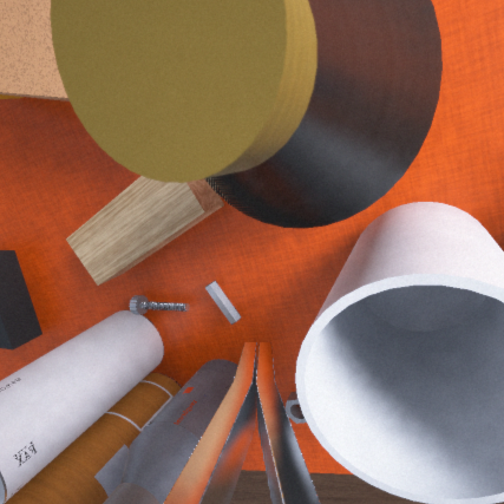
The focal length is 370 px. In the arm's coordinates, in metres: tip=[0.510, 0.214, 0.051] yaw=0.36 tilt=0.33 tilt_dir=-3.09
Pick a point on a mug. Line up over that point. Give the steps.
Mug: at (457, 365)
Spot straight below the gripper: (311, 288)
Gap right in the image: about 0.082 m
Gap up in the image: about -0.012 m
Image right, in the arm's axes = (cos(yaw), sin(yaw)) = (cos(0.36), sin(0.36)) = (0.936, 0.352)
Image up, in the arm's axes = (-sin(yaw), cos(yaw)) = (-0.352, 0.936)
Move = gap right * image right + gap up * image up = 0.082 * (0.936, 0.352) + (-0.012) * (-0.352, 0.936) = (0.081, 0.018) m
Goal = tip + move = (0.510, 0.214) + (0.081, 0.018) = (0.591, 0.232) m
Distance to move = sqrt(0.081^2 + 0.018^2) = 0.083 m
Lined up before the move (within 0.02 m)? 0.083 >= 0.02, so no
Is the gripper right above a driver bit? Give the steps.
Driver bit: at (223, 302)
Spot straight below the gripper: (311, 288)
Gap right in the image: about -0.058 m
Gap up in the image: about -0.015 m
Image right, in the arm's axes = (cos(yaw), sin(yaw)) = (cos(0.36), sin(0.36)) = (0.936, 0.352)
Image up, in the arm's axes = (-sin(yaw), cos(yaw)) = (-0.352, 0.936)
Move = gap right * image right + gap up * image up = -0.058 * (0.936, 0.352) + (-0.015) * (-0.352, 0.936) = (-0.049, -0.034) m
Goal = tip + move = (0.510, 0.214) + (-0.049, -0.034) = (0.461, 0.180) m
Distance to move = sqrt((-0.049)^2 + (-0.034)^2) = 0.060 m
Lined up (within 0.02 m)? 0.060 >= 0.02, so no
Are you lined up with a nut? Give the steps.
Nut: at (294, 408)
Spot straight below the gripper: (311, 288)
Gap right in the image: about -0.008 m
Gap up in the image: about -0.093 m
Image right, in the arm's axes = (cos(yaw), sin(yaw)) = (cos(0.36), sin(0.36)) = (0.936, 0.352)
Image up, in the arm's axes = (-sin(yaw), cos(yaw)) = (-0.352, 0.936)
Move = gap right * image right + gap up * image up = -0.008 * (0.936, 0.352) + (-0.093) * (-0.352, 0.936) = (0.025, -0.090) m
Goal = tip + move = (0.510, 0.214) + (0.025, -0.090) = (0.535, 0.124) m
Distance to move = sqrt(0.025^2 + (-0.090)^2) = 0.093 m
Lined up (within 0.02 m)? 0.093 >= 0.02, so no
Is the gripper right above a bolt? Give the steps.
Bolt: at (144, 303)
Spot straight below the gripper: (311, 288)
Gap right in the image: about -0.122 m
Gap up in the image: about -0.025 m
Image right, in the arm's axes = (cos(yaw), sin(yaw)) = (cos(0.36), sin(0.36)) = (0.936, 0.352)
Image up, in the arm's axes = (-sin(yaw), cos(yaw)) = (-0.352, 0.936)
Move = gap right * image right + gap up * image up = -0.122 * (0.936, 0.352) + (-0.025) * (-0.352, 0.936) = (-0.105, -0.066) m
Goal = tip + move = (0.510, 0.214) + (-0.105, -0.066) = (0.405, 0.148) m
Distance to move = sqrt((-0.105)^2 + (-0.066)^2) = 0.124 m
Lined up (within 0.02 m)? 0.124 >= 0.02, so no
